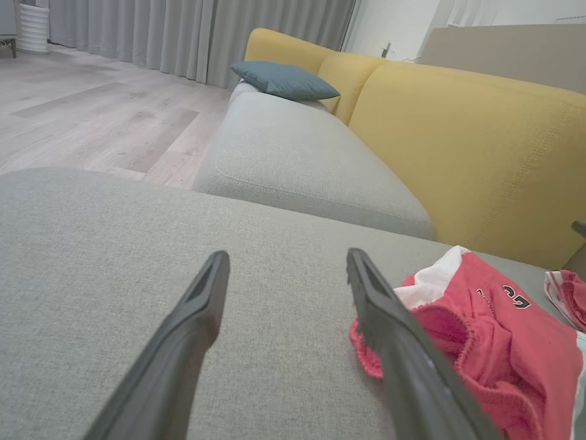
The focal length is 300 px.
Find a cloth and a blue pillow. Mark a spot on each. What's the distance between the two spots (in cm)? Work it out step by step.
Cloth: at (520, 356), depth: about 21.4 cm
Blue pillow: at (287, 81), depth: about 155.5 cm
Offset in the image plane: about 90.4 cm
Depth offset = 155.5 - 21.4 = 134.1 cm
Straight-line distance = sqrt(offset in the image plane^2 + depth offset^2) = sqrt(90.4^2 + 134.1^2) = 161.7 cm
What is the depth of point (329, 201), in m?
0.628
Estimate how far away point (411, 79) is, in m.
1.066
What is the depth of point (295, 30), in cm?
320.1
